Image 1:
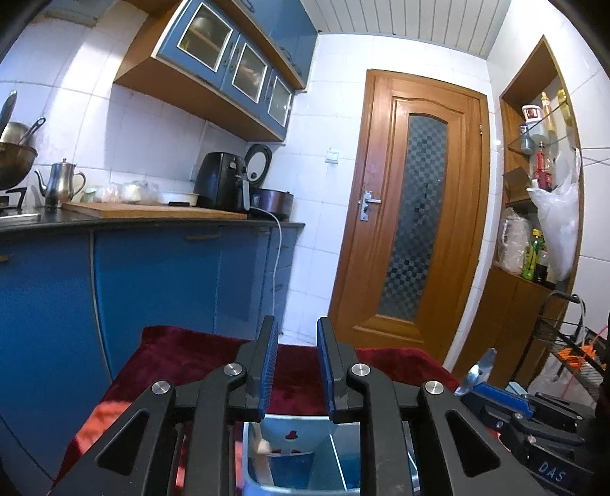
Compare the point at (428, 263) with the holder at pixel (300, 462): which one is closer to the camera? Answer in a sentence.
The holder at pixel (300, 462) is closest.
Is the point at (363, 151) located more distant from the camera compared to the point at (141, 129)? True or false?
True
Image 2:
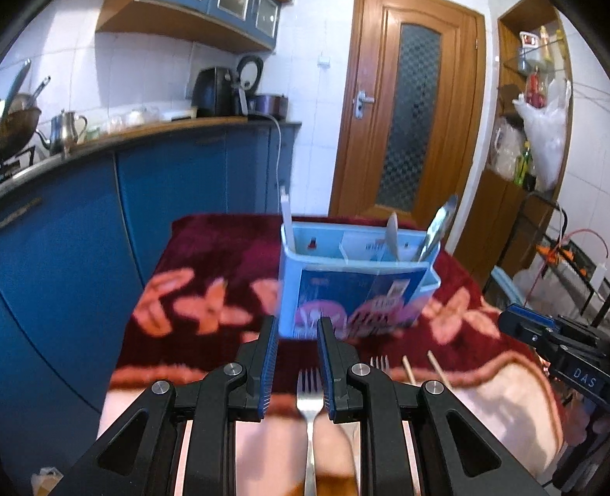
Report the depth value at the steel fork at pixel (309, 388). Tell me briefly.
About 0.20 m.
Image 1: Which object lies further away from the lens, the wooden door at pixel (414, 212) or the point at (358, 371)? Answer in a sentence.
I'd go with the wooden door at pixel (414, 212).
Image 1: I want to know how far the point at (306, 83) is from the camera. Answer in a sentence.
The depth is 1.43 m.
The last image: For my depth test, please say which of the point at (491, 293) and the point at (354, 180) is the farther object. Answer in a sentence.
That's the point at (354, 180).
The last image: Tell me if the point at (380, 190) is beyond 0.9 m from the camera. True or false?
True
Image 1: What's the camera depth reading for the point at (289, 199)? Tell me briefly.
Approximately 1.39 m.
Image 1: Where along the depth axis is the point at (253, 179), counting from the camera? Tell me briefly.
Looks like 1.46 m.
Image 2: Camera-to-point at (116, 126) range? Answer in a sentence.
The point at (116, 126) sits about 0.56 m away.
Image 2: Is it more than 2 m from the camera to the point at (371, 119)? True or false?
False
